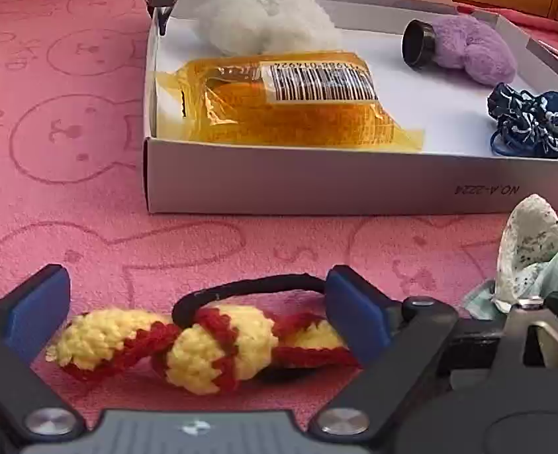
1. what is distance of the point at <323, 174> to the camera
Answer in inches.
About 7.5 inches.
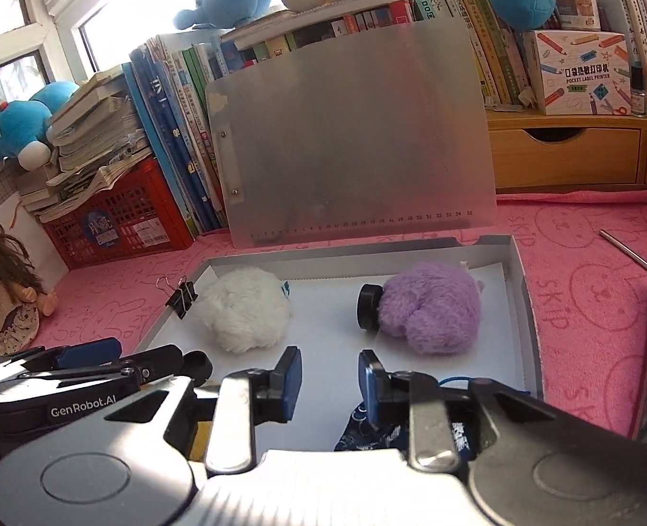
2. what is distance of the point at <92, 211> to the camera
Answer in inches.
About 20.2 inches.
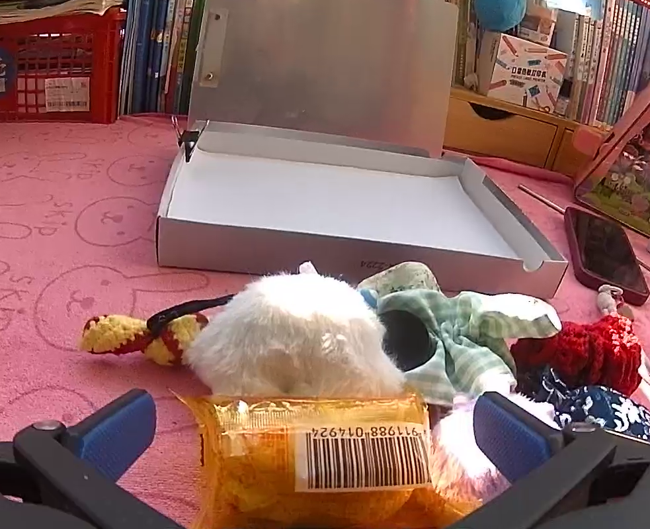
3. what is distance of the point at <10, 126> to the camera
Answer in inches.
About 19.7 inches.
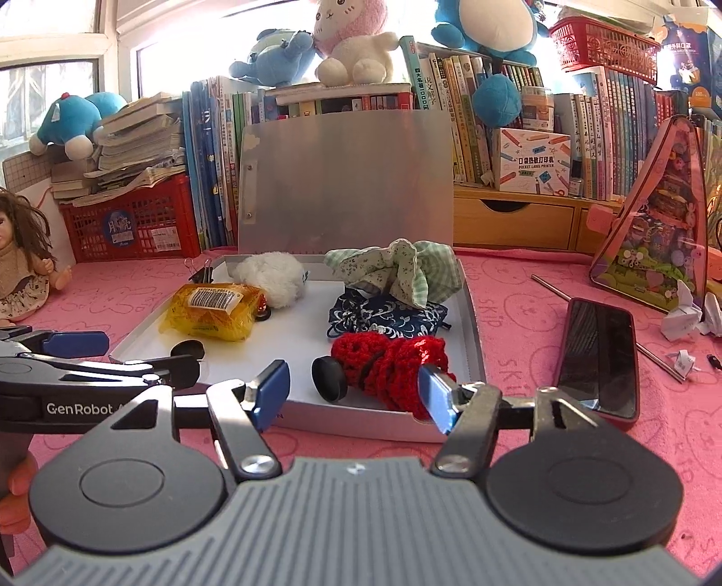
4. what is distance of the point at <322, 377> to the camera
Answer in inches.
About 8.8 inches.
